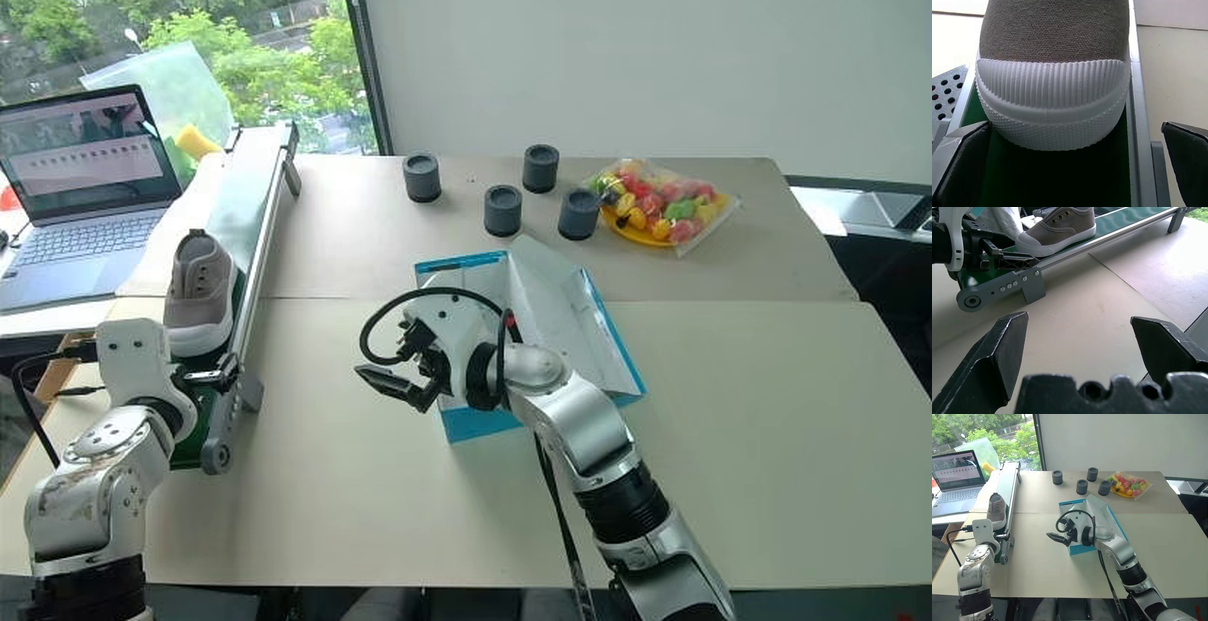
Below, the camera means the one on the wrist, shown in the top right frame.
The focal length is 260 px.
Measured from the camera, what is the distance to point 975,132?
87mm

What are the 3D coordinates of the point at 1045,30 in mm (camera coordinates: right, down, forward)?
(-8, -23, 81)

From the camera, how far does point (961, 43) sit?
23.5cm

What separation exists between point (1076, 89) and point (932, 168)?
46 millimetres

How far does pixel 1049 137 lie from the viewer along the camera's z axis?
0.286 feet

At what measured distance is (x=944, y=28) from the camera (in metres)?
0.25

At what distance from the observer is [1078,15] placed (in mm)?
82

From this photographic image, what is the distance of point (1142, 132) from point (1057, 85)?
4.5 centimetres

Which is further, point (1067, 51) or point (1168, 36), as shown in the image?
point (1168, 36)

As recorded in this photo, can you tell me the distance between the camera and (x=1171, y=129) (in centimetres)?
10.1

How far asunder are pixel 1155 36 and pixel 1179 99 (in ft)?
0.21

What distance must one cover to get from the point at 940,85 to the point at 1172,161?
0.16 m

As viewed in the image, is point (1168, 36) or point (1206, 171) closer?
point (1206, 171)

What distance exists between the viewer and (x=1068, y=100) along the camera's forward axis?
79 mm

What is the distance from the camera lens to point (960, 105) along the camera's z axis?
0.443ft

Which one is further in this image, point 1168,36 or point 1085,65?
point 1168,36

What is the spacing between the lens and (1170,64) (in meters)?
0.20

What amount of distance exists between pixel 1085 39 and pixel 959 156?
5.1cm

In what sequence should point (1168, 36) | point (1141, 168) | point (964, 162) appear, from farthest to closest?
point (1168, 36), point (1141, 168), point (964, 162)

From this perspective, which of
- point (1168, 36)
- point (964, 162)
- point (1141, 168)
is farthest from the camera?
point (1168, 36)

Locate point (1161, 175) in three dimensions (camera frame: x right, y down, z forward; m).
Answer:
(0.034, 0.027, 0.094)

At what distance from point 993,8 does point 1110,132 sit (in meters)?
0.07

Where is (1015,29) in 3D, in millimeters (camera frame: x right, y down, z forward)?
(-18, -24, 85)
